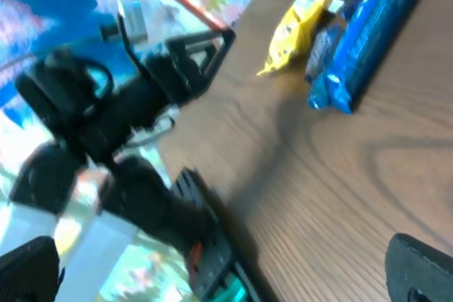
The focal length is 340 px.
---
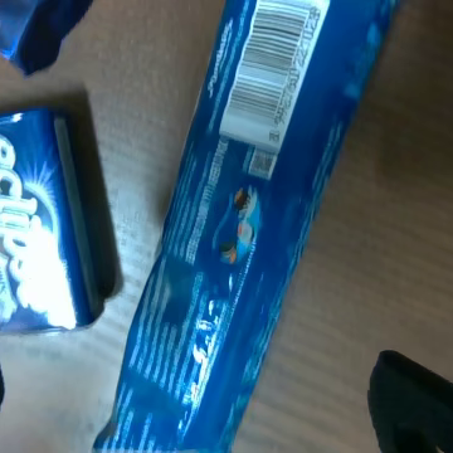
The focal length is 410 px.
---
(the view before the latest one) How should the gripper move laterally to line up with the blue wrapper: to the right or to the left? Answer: Right
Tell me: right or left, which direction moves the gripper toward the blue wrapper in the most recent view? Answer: Left
